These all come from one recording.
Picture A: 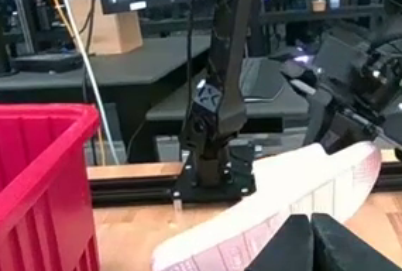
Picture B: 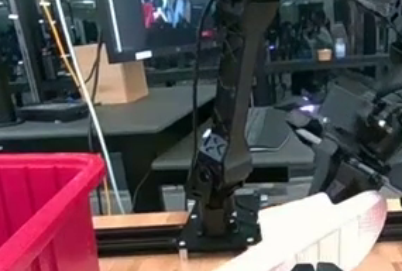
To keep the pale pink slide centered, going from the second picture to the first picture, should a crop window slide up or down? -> Up
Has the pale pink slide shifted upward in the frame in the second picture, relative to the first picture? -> No
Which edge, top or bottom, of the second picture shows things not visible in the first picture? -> Top
